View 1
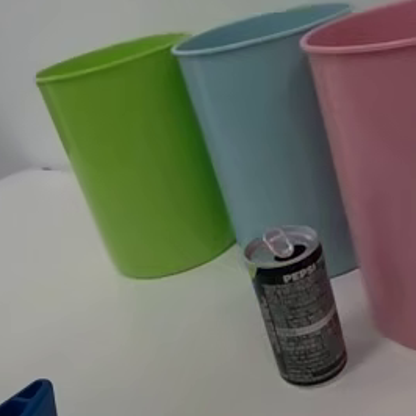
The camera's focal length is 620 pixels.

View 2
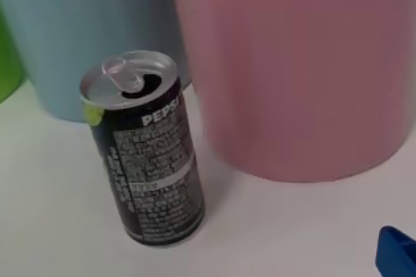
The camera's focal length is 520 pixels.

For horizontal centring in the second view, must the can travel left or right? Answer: Right
